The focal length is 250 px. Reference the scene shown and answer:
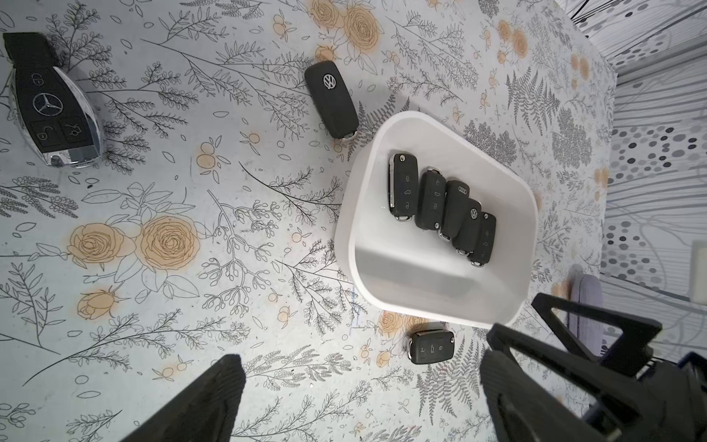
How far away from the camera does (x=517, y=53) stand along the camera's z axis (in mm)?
391

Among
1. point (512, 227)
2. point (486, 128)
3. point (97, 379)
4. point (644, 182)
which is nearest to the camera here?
point (97, 379)

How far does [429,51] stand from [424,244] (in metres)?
0.223

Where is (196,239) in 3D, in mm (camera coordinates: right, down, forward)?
(-129, 13, 199)

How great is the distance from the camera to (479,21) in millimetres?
349

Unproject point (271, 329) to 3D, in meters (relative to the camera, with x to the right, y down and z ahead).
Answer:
(-0.079, 0.092, 0.227)

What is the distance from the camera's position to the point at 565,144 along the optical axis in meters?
0.465

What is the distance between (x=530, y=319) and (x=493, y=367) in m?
0.434

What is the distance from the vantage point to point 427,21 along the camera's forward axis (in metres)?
0.306

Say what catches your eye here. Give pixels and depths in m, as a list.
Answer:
- VW key (331, 100): 0.233 m

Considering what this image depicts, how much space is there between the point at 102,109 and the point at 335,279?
217mm

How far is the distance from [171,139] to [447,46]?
1.080 ft

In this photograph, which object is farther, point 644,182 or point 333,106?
point 644,182

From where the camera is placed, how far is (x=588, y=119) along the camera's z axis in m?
0.506

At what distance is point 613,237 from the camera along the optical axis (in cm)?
58.9

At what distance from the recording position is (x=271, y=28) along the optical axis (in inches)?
8.79

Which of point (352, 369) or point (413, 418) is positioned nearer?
point (352, 369)

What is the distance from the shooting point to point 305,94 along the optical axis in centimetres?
23.8
